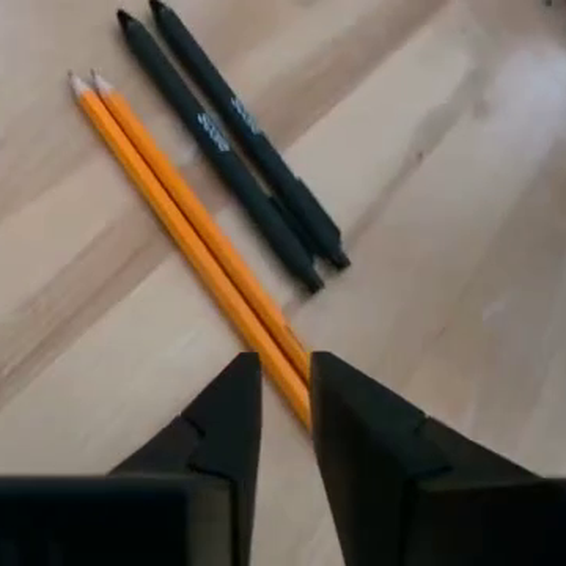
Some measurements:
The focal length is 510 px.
Q1. Please report the left/right offset of the orange pencil at (x=139, y=135) from the gripper. Give it in centimeters. No need to be exact. Tell me briefly.
A1. Approximately 5 centimetres left.

Q2. I'd like to know the vertical offset, gripper frame, from my fingers' line to the orange pencil at (x=139, y=135). Give it in centimeters. No need to be exact. Tell me briefly.
A2. Moving 4 centimetres up aligns it.

Q3. Across and up/down, how far is the black pen at (x=197, y=120) from where the TCP is pointing? Give it in centimeters. No need to be exact. Tell me briefly.
A3. Just 2 centimetres left and 5 centimetres up.

Q4. How far in front of the end effector tip, along its axis, is the orange pencil at (x=139, y=135)? Give it in centimeters. No need to be exact. Tell me briefly.
A4. Approximately 10 centimetres.

Q5. How much further along its pointing direction must the tool tip go to reach the level of the black pen at (x=197, y=120)? Give it in centimeters. No need to be exact. Tell me briefly.
A5. About 11 centimetres along the axis.

